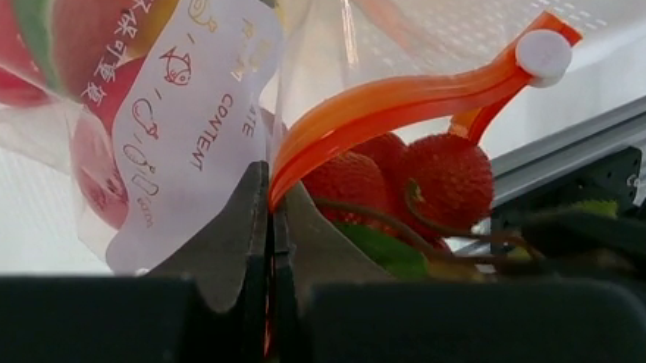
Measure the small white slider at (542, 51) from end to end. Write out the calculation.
True size ≈ 1.7 cm
Edge pixels: (530, 31), (559, 79)
Size in pixels = √((559 - 530)² + (79 - 31)²) = 56 px
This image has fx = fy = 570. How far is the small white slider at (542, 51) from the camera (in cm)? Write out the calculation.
Distance = focal length · true size / size in pixels = 570 · 1.7 / 56 = 17.3 cm
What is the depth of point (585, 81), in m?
0.537
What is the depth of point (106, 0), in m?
0.222
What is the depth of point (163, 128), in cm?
17.6
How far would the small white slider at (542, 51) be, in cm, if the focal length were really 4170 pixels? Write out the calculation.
Distance = focal length · true size / size in pixels = 4170 · 1.7 / 56 = 126.6 cm
